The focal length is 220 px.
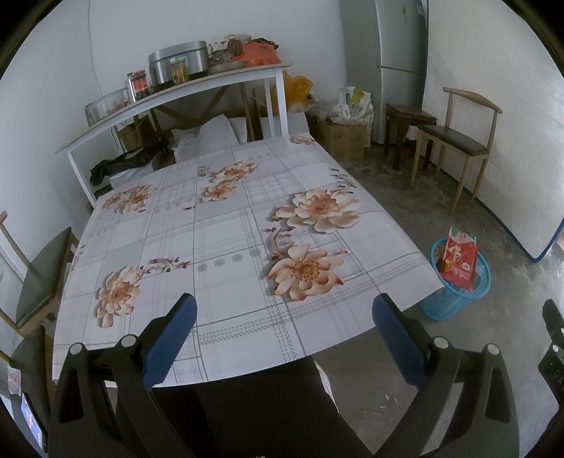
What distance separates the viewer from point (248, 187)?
0.410 m

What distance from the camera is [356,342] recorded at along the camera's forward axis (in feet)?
1.985

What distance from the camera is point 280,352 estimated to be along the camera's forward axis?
18.3 centimetres

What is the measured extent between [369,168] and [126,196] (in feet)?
4.783

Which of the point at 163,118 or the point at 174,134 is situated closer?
the point at 174,134

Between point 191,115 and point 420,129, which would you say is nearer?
point 420,129

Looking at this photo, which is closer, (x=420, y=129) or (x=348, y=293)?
(x=348, y=293)

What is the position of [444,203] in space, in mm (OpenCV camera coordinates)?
(1017, -213, 1065)

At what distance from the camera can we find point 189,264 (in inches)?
10.88

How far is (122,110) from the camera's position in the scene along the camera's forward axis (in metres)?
0.597

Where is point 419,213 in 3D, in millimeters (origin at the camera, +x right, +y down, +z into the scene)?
(760, -131, 1020)

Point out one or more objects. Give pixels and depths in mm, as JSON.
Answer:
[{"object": "floral tablecloth", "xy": [226, 240], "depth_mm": 305}, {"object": "white shelf", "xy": [176, 95], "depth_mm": 653}, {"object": "red snack bag", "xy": [460, 262], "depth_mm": 518}, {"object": "blue plastic waste basket", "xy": [458, 296], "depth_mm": 455}]

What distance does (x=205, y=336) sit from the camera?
199 millimetres

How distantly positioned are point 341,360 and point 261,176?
56.7cm

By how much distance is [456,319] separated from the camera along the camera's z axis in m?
0.574

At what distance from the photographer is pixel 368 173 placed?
136.0cm

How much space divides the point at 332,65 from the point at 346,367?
2.384 m

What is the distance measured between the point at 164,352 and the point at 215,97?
1822 mm
